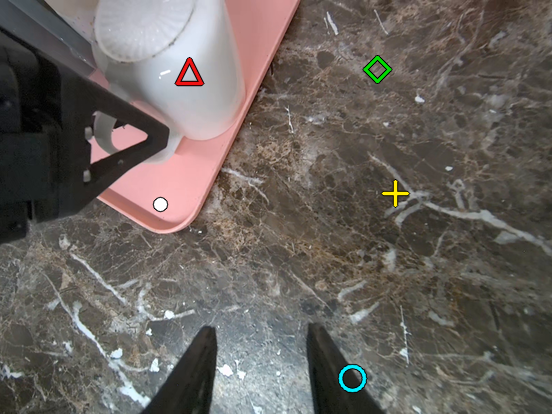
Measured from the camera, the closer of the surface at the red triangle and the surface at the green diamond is the surface at the red triangle.
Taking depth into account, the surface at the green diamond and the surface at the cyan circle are 8.5 in apart.
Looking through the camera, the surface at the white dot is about 8.3 in away.
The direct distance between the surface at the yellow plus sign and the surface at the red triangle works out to 6.5 in.
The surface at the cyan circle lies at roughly 2.7 in from the camera.
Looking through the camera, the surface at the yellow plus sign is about 7.2 in away.
